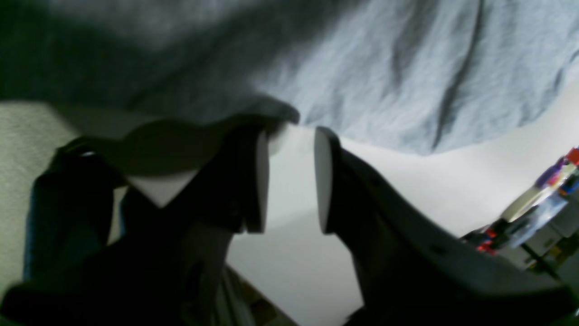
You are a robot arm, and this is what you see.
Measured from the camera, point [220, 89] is 9 centimetres away.
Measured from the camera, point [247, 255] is 18 centimetres away.
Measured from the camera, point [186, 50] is 8 centimetres away.
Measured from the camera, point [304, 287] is 28 centimetres away.
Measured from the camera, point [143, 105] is 8 centimetres away.
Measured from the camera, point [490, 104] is 18 centimetres away.
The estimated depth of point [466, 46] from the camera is 13 centimetres.
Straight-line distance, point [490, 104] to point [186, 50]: 21 centimetres.
